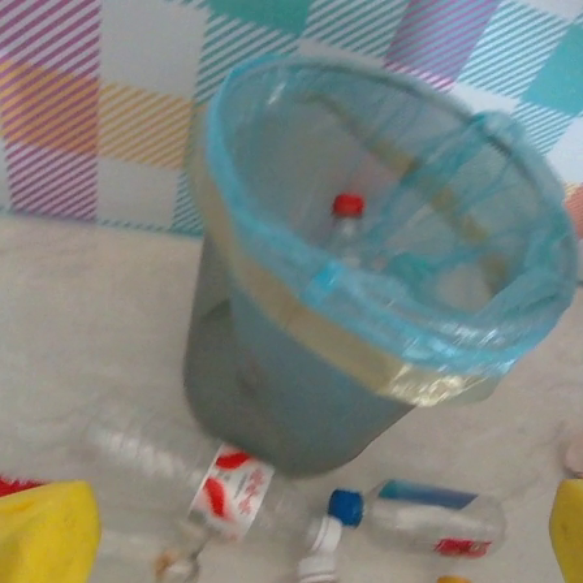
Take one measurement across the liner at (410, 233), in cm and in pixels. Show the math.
True size ≈ 24.0 cm
Opposite edges: (215, 95), (548, 331)
Size in pixels = √((548 − 215)² + (331 − 95)²) = 408 px
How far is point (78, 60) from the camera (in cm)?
46.1
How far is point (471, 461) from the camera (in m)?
0.56
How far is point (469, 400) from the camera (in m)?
0.29
